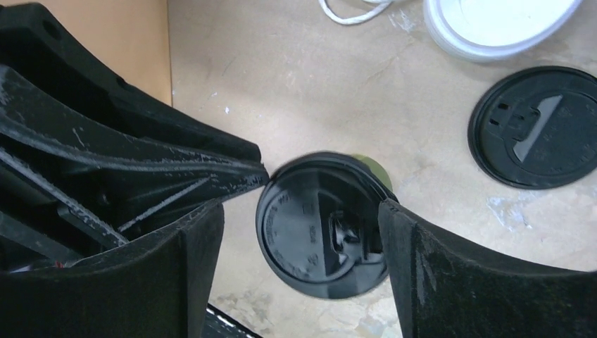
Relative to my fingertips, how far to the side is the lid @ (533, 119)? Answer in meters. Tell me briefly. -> Roughly 0.164 m to the right.
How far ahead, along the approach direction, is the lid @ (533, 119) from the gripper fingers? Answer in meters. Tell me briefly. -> 0.082 m or so.
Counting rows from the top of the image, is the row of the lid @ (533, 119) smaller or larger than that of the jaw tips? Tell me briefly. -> The row number is smaller for the lid @ (533, 119).
